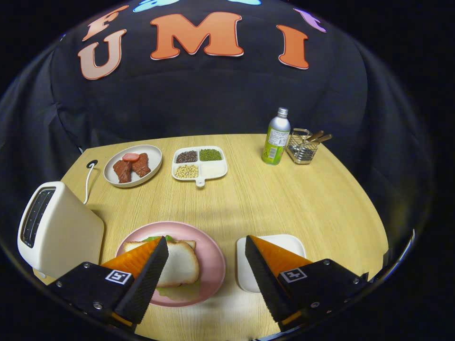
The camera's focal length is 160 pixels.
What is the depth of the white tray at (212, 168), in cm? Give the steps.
Actual size ≈ 16.6 cm
Edges: (172, 166), (227, 166)
Apparent size = 227 − 172 = 55 px
Distance from the camera = focal length × actual size ÷ apparent size = 160 × 16.6 ÷ 55 = 48.3 cm
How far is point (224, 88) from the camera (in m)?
0.56
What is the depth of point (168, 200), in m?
0.38
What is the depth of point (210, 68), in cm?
48.0
